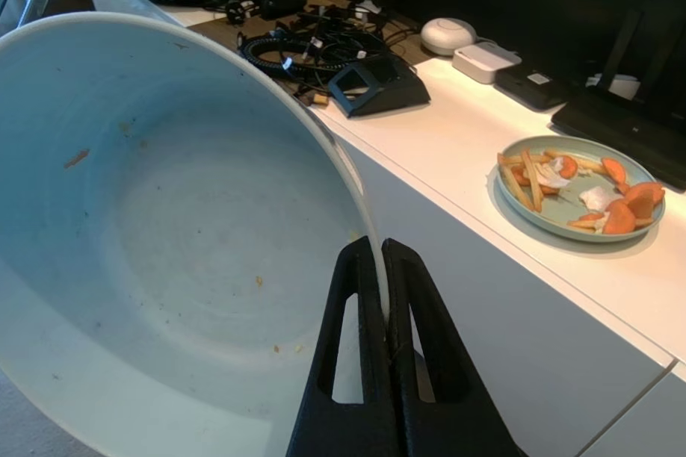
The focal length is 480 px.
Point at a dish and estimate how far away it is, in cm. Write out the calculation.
Position in the image: (592, 200)
Edge pixels: (498, 162), (661, 217)
Span in pixels = √((661 − 498)² + (217 − 162)²) = 172 px
True span ≈ 19.8 cm
Distance = focal length × true span ÷ span in pixels = 480 × 19.8 ÷ 172 = 55.3 cm
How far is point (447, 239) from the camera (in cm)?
60.8
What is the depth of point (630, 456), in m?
0.537
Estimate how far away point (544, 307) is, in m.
0.532
